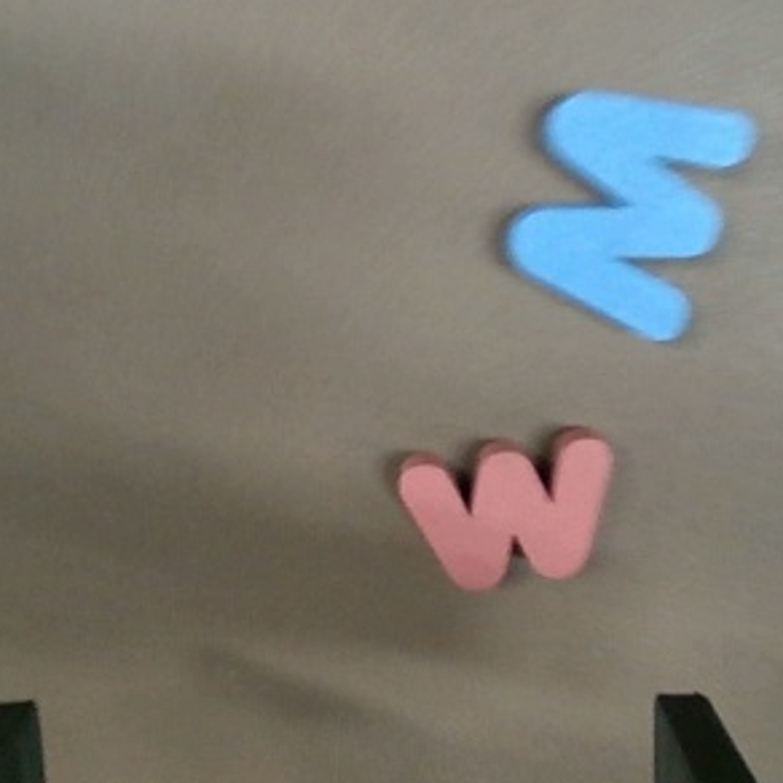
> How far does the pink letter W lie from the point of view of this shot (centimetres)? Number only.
17.7
